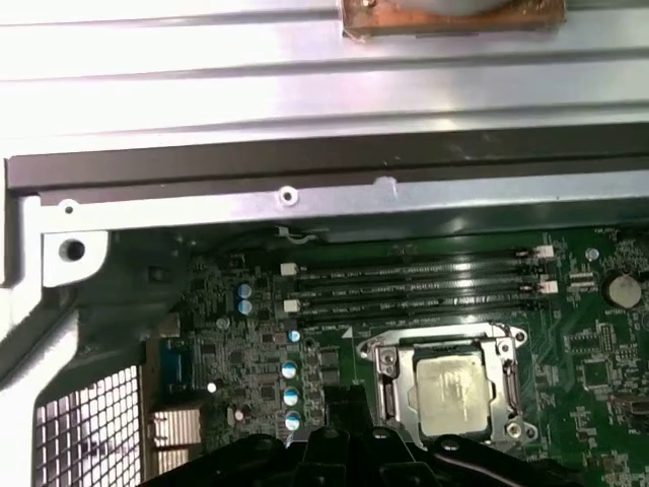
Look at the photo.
(1) Which is farther from the spot the photo was taken from, the spot at x=261, y=319 or the spot at x=88, y=468? Reply in plain English.
Solution: The spot at x=261, y=319 is the farther one.
(2) nearer the camera? the cpu at x=451, y=390 or the spot at x=257, y=182
Reply in plain English.
Solution: The spot at x=257, y=182 sits closer.
(3) distance the cover at x=446, y=336 and the spot at x=243, y=27
Round it. Reply in plain English.
Solution: It's about 24 cm.
(4) Please give distance of the spot at x=494, y=225 from the cpu at x=451, y=390. Round it. Reply in plain English.
Solution: I get 10 cm.
(5) what is distance of the cover at x=446, y=336 to the camera
Round it. Reply in plain English.
Solution: That's 24 cm.
(6) Which is at a greater distance from the camera, the spot at x=243, y=27 or the spot at x=494, y=225? Reply in plain English.
Solution: The spot at x=243, y=27 sits farther back.
(7) From this vantage point, how far off is the spot at x=335, y=143? Round it. Reply in plain English.
Solution: About 9 cm from the camera.
